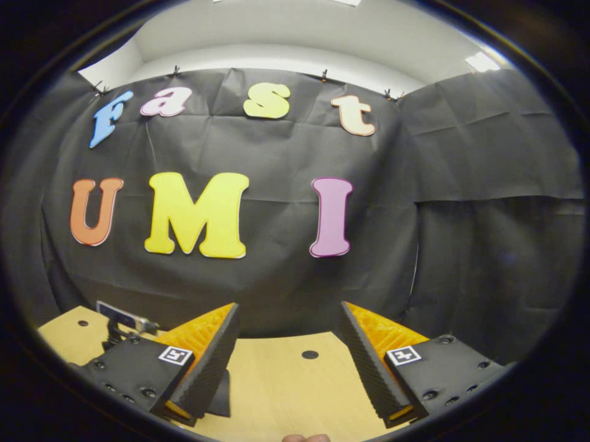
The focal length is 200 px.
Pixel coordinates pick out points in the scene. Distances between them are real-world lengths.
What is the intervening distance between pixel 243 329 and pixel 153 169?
83.4 centimetres

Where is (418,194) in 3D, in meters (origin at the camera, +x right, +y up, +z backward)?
(0.597, 0.147, -0.813)

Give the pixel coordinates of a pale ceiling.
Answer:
(289,31)

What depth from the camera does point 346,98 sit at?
0.944 meters

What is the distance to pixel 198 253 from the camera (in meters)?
0.624

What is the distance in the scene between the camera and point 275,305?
0.665 m

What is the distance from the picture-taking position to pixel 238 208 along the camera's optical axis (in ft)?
2.259

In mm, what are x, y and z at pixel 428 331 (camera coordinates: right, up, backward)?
(602, -554, -592)

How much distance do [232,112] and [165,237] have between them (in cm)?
72.3

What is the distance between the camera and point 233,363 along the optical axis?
46.0cm

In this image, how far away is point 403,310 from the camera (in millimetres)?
751

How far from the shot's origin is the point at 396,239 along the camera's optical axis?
0.793m

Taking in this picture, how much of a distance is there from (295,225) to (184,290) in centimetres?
49.0

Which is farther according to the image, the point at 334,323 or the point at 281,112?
the point at 281,112

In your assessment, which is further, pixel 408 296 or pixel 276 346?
pixel 408 296

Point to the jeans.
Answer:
(222, 393)

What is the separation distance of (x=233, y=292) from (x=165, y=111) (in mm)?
1079

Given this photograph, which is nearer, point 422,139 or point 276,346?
point 276,346

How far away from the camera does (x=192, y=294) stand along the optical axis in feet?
1.920

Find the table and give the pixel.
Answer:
[289,393]
